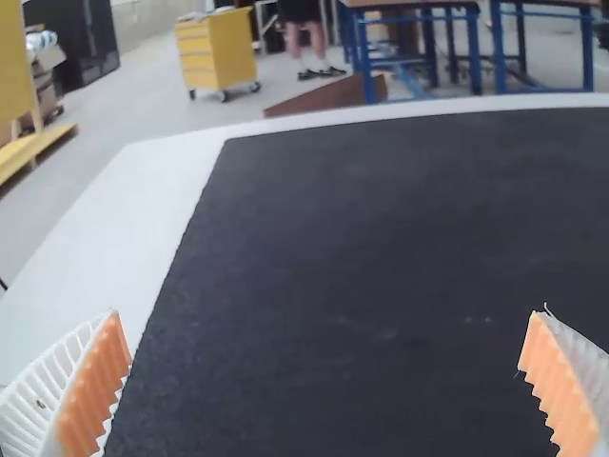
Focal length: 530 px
Give me the direct distance from point <81, 306> to point <39, 74>. Answer in centimeters. Roughly is fine. Spell it out.
five hundred seventy-eight centimetres
Estimate the distance from the camera to point <383, 273>. Answer in centimeters. Roughly is fine. Spell it out.
fifty centimetres
What is the distance between the camera and point <30, 188>? Answer in centimeters. Roughly is fine. Spell it out.
three hundred thirty-four centimetres
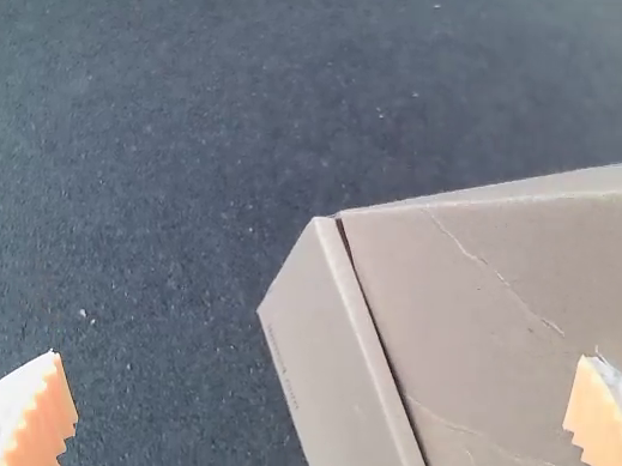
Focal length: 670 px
Give me the direct distance from point <494, 18> to point <242, 336>. Answer in centimeters. Roughly is fine. Spell it out.
twenty-five centimetres
Estimate the distance from the camera to point <242, 336>. Answer in centimeters. Roughly is fine. Spell it out.
twenty-five centimetres
What is the distance between the camera and point <299, 282>? Answer in centimeters. Roughly is fine. Spell it out.
twenty-one centimetres
